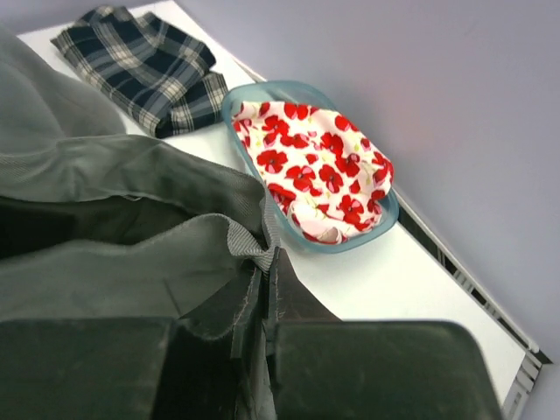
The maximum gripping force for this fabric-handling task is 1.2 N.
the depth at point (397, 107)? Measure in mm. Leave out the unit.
632
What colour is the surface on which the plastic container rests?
White
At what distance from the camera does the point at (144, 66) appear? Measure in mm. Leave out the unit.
662
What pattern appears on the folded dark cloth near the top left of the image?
A plaid pattern
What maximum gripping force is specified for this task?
1.2 N
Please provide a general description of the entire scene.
A gripper is positioned over a white surface and appears to be holding a piece of greyish-green fabric. Beyond it are a folded cloth and a plastic container with a printed cloth inside. A plain, pale wall or panel fills the background.
